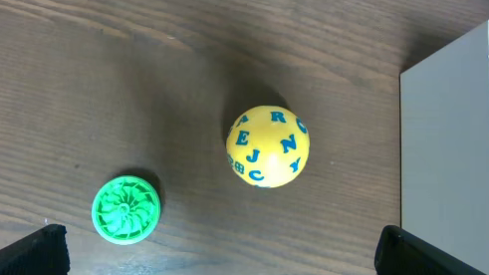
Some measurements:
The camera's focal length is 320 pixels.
### If grasping right here misses the green disc, should the retry be further to the left or right in the camera view?
left

### To slide the green disc toward the centre of the photo, which side of it should I push, left or right?
left

### With y pointing up, when moving the mouse from the green disc to the yellow ball, is the vertical offset positive or negative?
positive

### If paint floods the photo upward from the bottom, does the green disc stay clear of it longer than the yellow ball?
no

